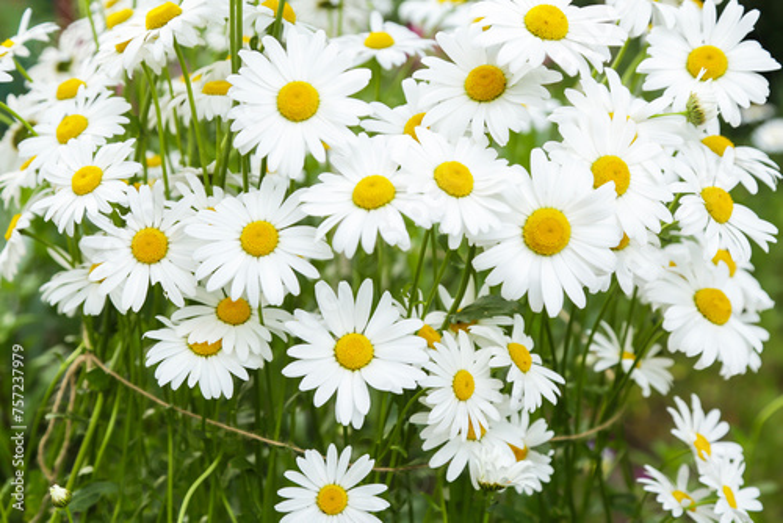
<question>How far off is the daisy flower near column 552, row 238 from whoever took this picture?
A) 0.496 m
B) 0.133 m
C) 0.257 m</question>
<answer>A</answer>
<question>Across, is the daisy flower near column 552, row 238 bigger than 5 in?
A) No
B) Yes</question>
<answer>A</answer>
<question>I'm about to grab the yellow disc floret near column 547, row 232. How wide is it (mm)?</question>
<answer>20 mm.</answer>
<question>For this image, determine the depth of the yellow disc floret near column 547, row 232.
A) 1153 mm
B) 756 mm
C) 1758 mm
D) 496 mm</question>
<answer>D</answer>
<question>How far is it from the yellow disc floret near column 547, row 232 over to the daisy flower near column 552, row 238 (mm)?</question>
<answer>3 mm.</answer>
